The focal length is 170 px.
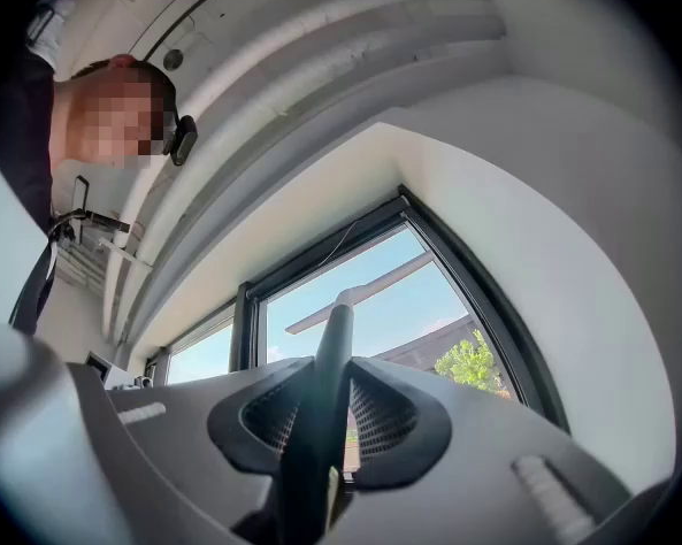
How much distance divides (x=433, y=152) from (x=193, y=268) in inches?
38.01

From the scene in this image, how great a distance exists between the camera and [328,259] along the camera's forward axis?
2.115 ft

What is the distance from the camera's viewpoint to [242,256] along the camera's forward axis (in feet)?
2.335

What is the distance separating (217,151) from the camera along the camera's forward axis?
0.508m

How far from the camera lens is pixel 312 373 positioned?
0.098 m

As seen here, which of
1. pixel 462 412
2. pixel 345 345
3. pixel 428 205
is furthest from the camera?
pixel 428 205

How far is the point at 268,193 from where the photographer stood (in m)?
0.547

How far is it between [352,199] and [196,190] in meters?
0.679

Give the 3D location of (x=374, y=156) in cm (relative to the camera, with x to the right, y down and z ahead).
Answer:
(11.4, -39.2, 52.9)

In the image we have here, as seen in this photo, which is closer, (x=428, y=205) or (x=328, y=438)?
(x=328, y=438)

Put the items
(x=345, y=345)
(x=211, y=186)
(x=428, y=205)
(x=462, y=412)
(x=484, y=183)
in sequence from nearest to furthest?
1. (x=462, y=412)
2. (x=345, y=345)
3. (x=484, y=183)
4. (x=428, y=205)
5. (x=211, y=186)

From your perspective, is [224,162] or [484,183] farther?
[224,162]

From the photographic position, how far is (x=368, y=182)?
600 millimetres

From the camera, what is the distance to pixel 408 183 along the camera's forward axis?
0.513 m

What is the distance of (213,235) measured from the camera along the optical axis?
0.616 m

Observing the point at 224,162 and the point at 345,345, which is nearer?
the point at 345,345

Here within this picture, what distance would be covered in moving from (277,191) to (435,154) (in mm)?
484

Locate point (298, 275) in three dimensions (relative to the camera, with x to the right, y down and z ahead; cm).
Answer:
(-16.8, 1.1, 67.9)

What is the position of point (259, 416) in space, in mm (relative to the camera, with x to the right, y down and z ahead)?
(-35, 63, 58)

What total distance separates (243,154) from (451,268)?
81.3 cm

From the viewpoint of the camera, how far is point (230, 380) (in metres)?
0.065

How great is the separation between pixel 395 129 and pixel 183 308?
4.440ft

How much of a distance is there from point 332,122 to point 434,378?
2.420ft
